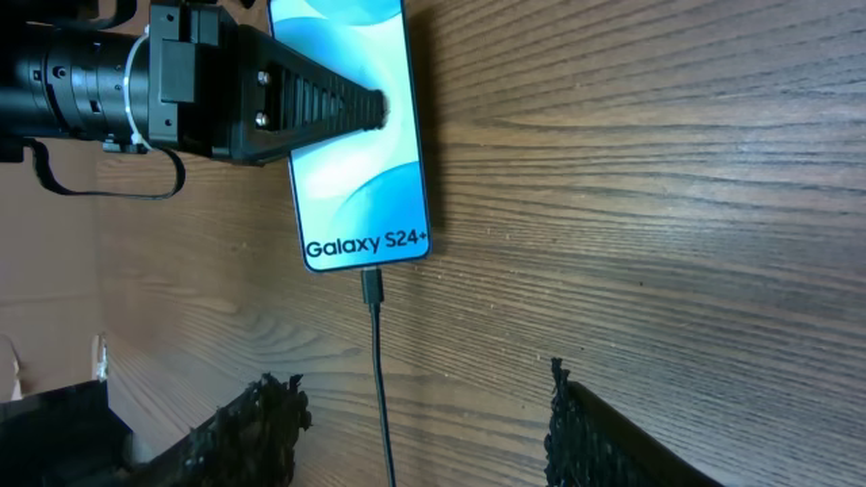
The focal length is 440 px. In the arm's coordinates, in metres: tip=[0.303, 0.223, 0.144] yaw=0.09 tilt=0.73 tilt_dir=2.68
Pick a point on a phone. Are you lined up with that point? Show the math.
Phone: at (356, 171)
Going straight down, the gripper lands at: (619, 293)
Offset right in the picture ~ -0.129 m
Offset up in the picture ~ 0.064 m
Picture right, in the arm's axes = (cos(yaw), sin(yaw)) = (cos(0.09), sin(0.09)) = (0.996, 0.090)
Picture up, in the arm's axes = (-sin(yaw), cos(yaw)) = (-0.090, 0.996)
Move = offset right * picture right + offset up * picture up = -0.129 * (0.996, 0.090) + 0.064 * (-0.090, 0.996) = (-0.134, 0.052) m
Goal = tip + move = (0.303, 0.223) + (-0.134, 0.052) = (0.169, 0.275) m
Distance to move = sqrt((-0.134)**2 + 0.052**2) = 0.144 m
Lined up (within 0.02 m)? 0.144 >= 0.02, so no
